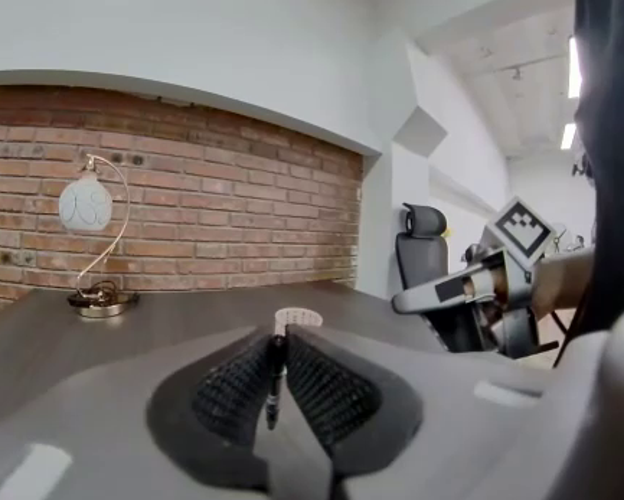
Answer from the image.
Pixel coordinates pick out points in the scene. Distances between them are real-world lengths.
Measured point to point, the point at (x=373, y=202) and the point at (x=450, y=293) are 964 millimeters apart.
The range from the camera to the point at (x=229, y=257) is 770 millimeters.
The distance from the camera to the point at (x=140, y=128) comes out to 502 millimeters.
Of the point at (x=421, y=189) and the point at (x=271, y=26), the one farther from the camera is the point at (x=421, y=189).
